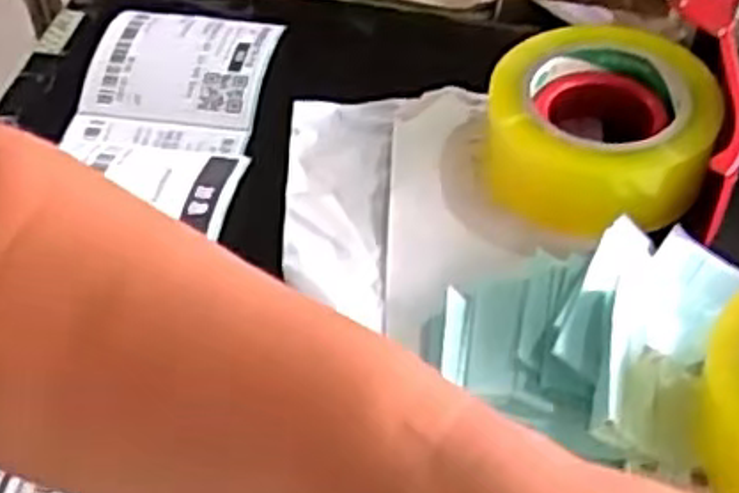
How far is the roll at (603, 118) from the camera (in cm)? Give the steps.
Edges: (483, 129), (722, 129)
Actual size: about 12.3 cm
Size in pixels = 722 - 483 = 239 px
Focal length: about 1060 px
Distance from the camera = focal length * actual size / size in pixels = 1060 * 12.3 / 239 = 54.6 cm
